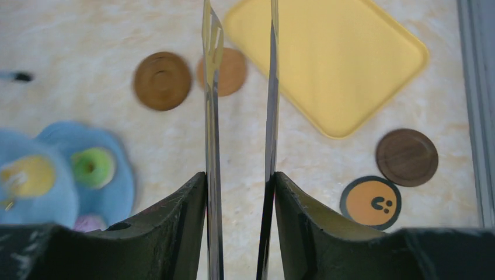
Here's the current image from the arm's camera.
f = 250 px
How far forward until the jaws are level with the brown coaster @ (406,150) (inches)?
approximately 6.2 inches
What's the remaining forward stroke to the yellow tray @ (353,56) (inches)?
approximately 11.8 inches
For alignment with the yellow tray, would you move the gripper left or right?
right
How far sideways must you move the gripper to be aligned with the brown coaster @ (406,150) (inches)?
right: 9.8 inches
